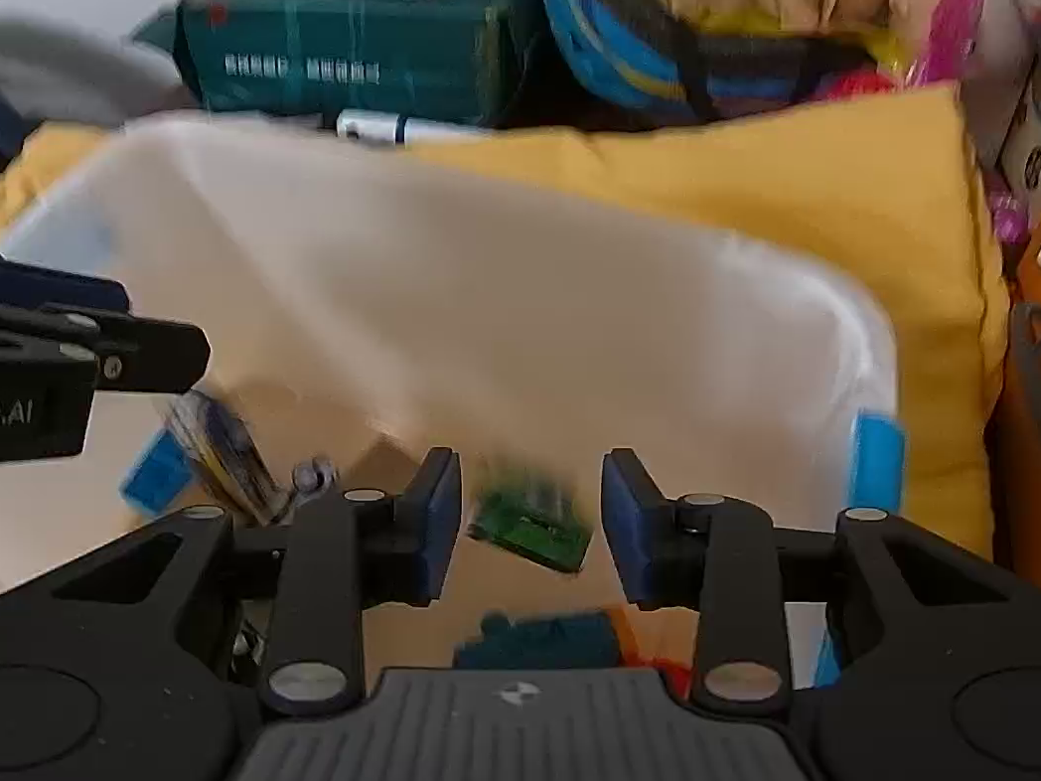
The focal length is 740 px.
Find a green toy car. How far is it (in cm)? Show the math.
Location: (530, 513)
Edges: (476, 495), (590, 541)
Size in the image = √((590 − 476)² + (541 − 495)²) = 123 px
Actual size ≈ 4.8 cm
Distance = focal length × actual size ÷ size in the image = 740 × 4.8 ÷ 123 = 28.9 cm
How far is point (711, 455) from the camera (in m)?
0.241
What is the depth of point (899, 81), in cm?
38.4
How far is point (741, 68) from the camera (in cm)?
41.6
